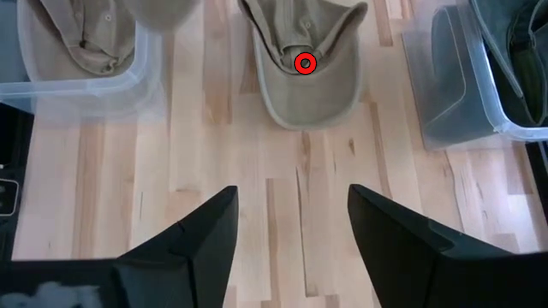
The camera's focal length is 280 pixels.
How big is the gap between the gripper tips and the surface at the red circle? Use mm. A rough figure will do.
348 millimeters.
